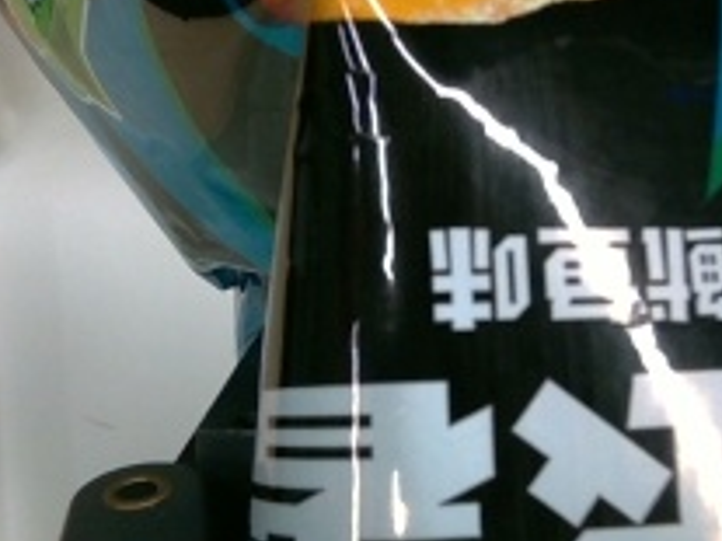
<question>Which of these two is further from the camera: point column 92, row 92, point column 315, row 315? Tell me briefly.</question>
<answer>Probably point column 92, row 92.</answer>
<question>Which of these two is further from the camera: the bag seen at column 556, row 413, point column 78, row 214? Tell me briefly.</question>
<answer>Probably point column 78, row 214.</answer>
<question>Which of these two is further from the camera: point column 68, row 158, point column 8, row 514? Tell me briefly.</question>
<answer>Probably point column 68, row 158.</answer>
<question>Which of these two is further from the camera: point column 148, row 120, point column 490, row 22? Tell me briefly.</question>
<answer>Probably point column 148, row 120.</answer>
